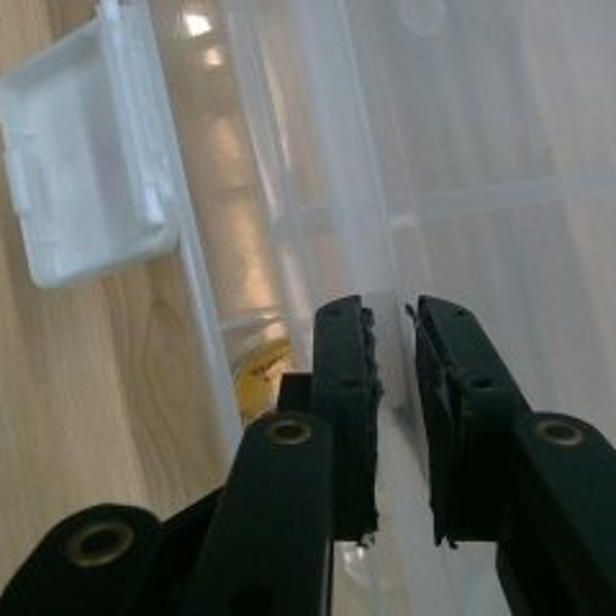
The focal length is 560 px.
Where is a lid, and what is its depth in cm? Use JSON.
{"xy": [83, 98], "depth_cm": 16.4}
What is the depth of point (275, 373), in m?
0.214
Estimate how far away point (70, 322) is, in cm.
21.9
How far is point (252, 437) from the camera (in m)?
0.071
